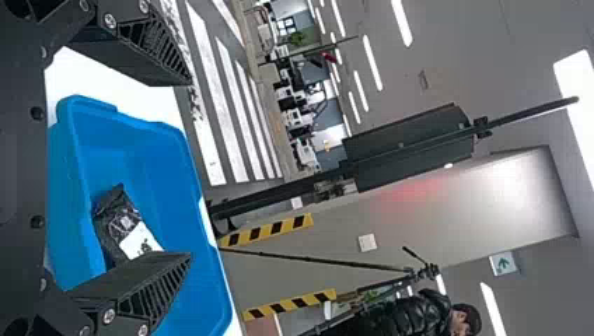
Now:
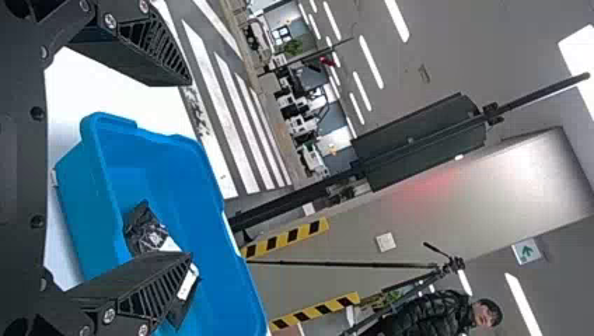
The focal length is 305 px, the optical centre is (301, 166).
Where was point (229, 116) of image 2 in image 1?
[224, 104]
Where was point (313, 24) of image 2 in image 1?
[318, 18]
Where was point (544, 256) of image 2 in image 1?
[519, 270]
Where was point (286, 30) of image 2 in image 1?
[291, 21]
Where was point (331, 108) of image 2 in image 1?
[329, 104]
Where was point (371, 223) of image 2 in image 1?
[355, 223]
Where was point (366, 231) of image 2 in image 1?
[349, 230]
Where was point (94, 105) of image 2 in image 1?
[78, 85]
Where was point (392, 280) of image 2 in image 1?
[369, 280]
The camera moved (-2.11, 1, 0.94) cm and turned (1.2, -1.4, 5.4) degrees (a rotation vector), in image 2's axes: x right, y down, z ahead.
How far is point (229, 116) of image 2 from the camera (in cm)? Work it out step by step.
In image 1: (224, 104)
Lens distortion: small
With the camera's turn undone = (224, 104) rotated by (-1.2, 1.4, -5.4) degrees = (227, 118)
Parallax in x = 227 - 229 = -2 px, too small to triangulate
Depth ~ 390.6 cm
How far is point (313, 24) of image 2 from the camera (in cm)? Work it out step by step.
In image 1: (318, 18)
Lens distortion: small
With the camera's turn undone = (318, 18) rotated by (-1.2, 1.4, -5.4) degrees = (312, 24)
Parallax in x = 312 - 313 = -1 px, too small to triangulate
Depth ~ 902.5 cm
